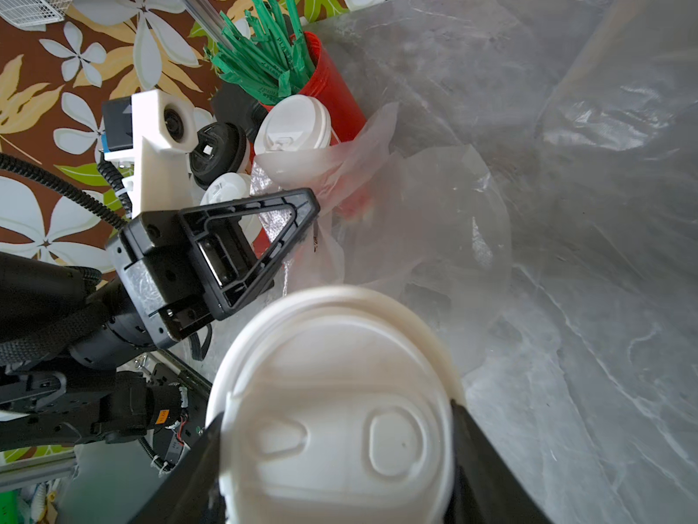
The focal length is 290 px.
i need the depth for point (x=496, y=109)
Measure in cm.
40.0
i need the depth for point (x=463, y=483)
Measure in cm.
7.9
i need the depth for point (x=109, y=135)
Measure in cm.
17.3
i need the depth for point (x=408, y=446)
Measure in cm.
8.0
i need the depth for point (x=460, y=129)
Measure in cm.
41.5
